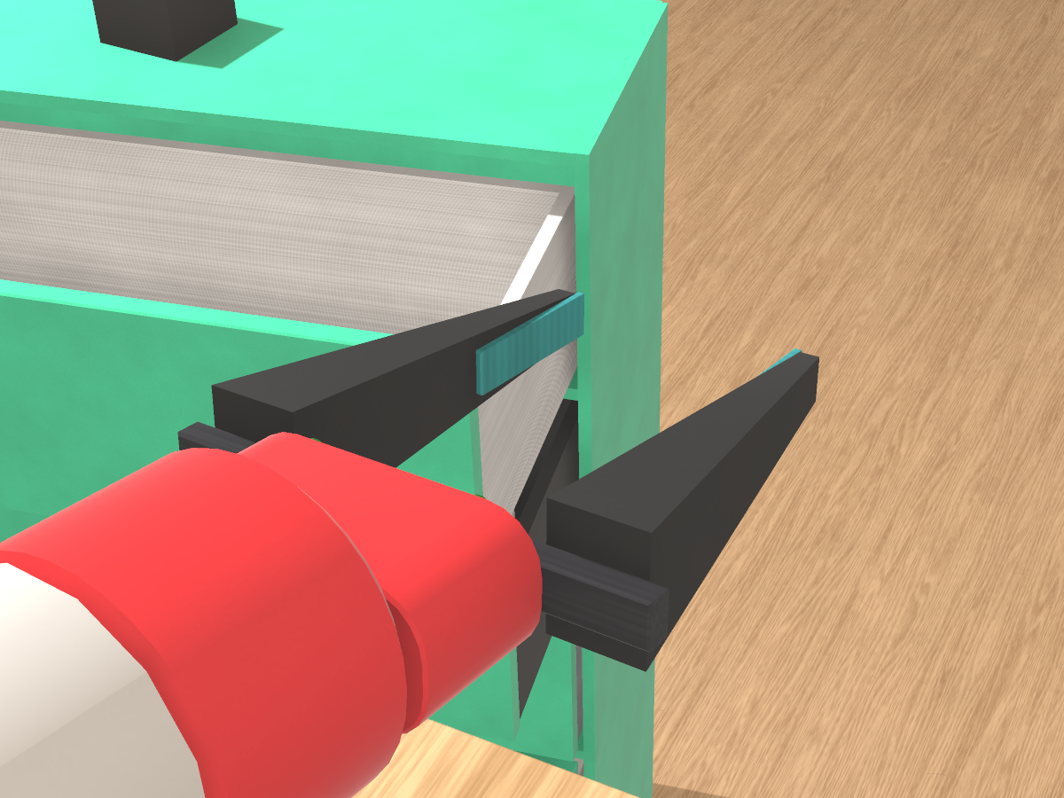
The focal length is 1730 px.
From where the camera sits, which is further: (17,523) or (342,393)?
(17,523)

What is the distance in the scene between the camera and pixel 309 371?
0.317m

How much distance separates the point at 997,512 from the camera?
178.1cm

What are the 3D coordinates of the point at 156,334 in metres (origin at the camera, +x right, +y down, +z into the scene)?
(-0.171, -0.029, 0.790)

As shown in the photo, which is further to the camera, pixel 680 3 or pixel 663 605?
pixel 680 3

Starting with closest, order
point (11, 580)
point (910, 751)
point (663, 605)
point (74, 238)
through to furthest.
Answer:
point (11, 580)
point (663, 605)
point (74, 238)
point (910, 751)

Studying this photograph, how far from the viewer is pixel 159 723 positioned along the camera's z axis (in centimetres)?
21.2

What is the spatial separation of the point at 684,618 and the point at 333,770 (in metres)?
1.452

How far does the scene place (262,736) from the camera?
22.3 cm

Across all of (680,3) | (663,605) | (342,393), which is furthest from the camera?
(680,3)

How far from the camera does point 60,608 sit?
8.43 inches

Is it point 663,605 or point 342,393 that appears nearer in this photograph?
point 663,605

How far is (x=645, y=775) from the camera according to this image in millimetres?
1376

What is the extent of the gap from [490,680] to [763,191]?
1496mm

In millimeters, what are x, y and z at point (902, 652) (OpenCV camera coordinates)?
(347, 237, 1625)

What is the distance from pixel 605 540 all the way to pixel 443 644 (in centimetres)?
3.3

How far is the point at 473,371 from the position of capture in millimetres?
343

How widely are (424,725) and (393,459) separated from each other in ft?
1.268

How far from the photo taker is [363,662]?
0.238 m

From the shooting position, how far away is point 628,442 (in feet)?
3.587

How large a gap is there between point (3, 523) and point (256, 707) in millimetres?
781

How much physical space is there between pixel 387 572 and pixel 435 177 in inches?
27.39

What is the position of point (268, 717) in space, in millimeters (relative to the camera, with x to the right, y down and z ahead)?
(-34, 41, 224)
